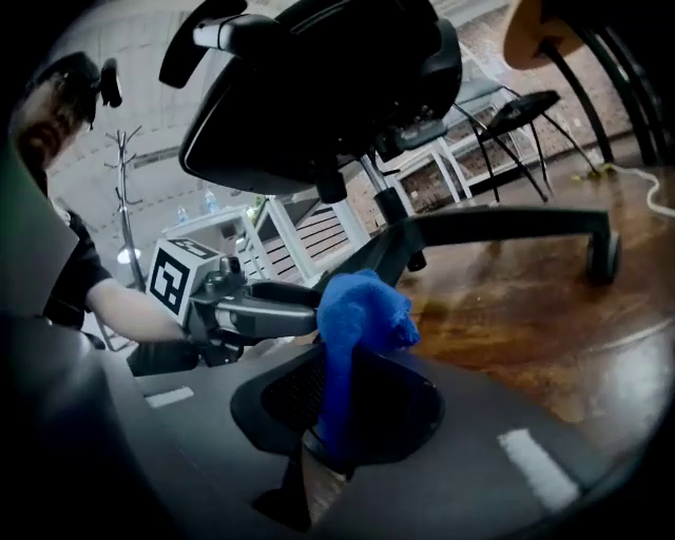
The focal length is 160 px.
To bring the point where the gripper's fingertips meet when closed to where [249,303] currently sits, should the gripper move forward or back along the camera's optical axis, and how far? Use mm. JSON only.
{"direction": "forward", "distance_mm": 35}

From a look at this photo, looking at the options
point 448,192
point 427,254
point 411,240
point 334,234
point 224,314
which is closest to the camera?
point 224,314

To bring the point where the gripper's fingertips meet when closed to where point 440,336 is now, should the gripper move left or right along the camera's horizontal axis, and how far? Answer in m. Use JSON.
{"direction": "right", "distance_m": 0.155}

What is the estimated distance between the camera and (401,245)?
9.80 inches

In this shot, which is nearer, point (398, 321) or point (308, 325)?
point (398, 321)

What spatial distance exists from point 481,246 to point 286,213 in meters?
1.110

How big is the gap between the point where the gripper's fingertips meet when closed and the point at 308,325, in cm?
4.3

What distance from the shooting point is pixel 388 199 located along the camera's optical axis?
304mm

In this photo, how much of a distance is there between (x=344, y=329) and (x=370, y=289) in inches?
1.26

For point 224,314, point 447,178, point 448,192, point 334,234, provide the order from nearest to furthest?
point 224,314 → point 447,178 → point 448,192 → point 334,234

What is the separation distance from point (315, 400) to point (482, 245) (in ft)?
1.781

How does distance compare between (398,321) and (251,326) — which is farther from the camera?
(251,326)

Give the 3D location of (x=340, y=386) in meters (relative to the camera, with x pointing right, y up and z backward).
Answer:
(0.000, -0.084, -0.095)

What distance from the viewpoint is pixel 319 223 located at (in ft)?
10.305

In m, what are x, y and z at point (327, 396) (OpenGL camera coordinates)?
(-0.009, -0.092, -0.094)

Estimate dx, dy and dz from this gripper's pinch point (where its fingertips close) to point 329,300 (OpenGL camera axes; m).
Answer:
(0.000, 0.029, 0.000)

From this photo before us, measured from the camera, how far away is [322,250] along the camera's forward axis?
3045mm

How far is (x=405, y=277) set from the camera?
47.1 centimetres

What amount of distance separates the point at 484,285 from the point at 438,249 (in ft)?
1.133

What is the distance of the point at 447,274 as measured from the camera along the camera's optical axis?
1.150ft

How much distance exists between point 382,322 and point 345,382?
4.9 cm

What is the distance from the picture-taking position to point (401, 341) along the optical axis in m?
0.104

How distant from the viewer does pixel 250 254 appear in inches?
76.55

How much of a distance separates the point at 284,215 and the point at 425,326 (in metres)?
1.097

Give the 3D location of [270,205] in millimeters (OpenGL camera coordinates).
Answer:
(-519, 452, -1097)

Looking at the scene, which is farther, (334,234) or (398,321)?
(334,234)

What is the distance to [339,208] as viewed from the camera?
0.707 metres
